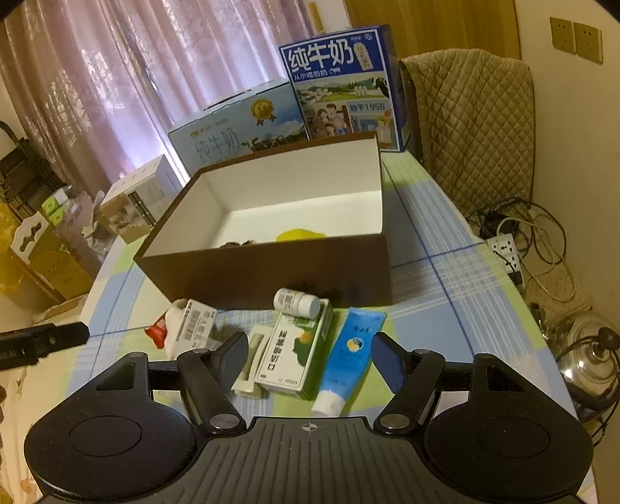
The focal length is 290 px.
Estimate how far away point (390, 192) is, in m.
0.479
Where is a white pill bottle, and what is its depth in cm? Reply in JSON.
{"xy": [296, 302], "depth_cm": 30.9}
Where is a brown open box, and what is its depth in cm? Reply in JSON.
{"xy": [271, 267], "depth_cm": 31.4}
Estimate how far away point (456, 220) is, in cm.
39.4
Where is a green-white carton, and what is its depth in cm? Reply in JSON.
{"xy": [296, 349], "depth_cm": 29.8}
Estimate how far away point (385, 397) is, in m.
0.263
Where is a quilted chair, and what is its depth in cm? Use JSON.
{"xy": [472, 124], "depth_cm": 58.9}
